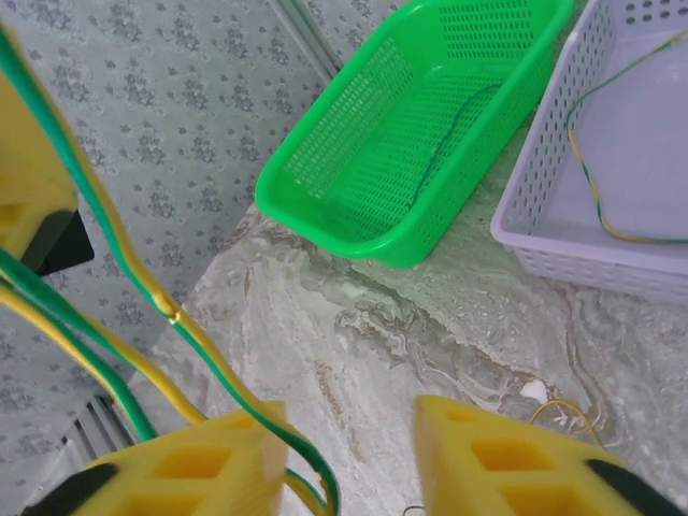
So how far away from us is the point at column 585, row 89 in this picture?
42.1 cm.

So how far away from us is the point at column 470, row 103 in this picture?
54.1 cm.

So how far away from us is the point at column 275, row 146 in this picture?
79.7 cm.

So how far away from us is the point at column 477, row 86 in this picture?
55.1 cm.

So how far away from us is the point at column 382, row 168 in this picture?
56.9 cm.

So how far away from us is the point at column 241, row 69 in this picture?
71.3 cm.

